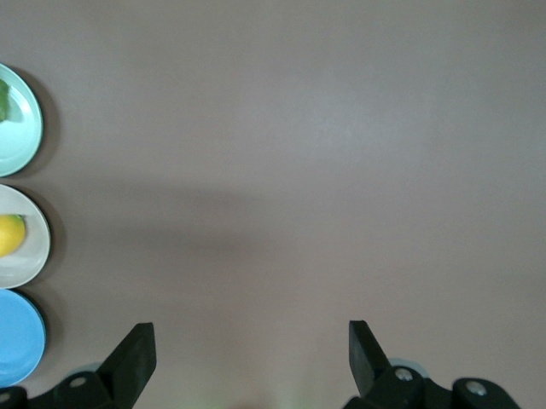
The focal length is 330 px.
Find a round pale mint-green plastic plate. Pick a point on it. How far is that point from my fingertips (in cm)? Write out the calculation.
Where the fingertips would meet: at (253, 325), depth ~ 16.4 cm
Round pale mint-green plastic plate: at (21, 129), depth ~ 56.3 cm
Forward = object depth - fingertip depth = 56.3 - 16.4 = 39.9 cm
Right of the fingertips ~ -42.5 cm
Down from the fingertips ~ -19.1 cm
Straight-line distance = sqrt(forward**2 + right**2 + down**2) = sqrt(39.9**2 + (-42.5)**2 + (-19.1)**2) = 61.3 cm
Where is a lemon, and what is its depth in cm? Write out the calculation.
Location: (12, 223)
Edges: (12, 215), (12, 251)
Span in the image = 251 - 215 = 36 px
Actual span ~ 6.5 cm
Distance = focal length * actual span / span in the image = 330 * 6.5 / 36 = 59.6 cm
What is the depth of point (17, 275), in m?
0.603
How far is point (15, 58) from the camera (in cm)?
55.9
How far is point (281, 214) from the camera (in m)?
0.604
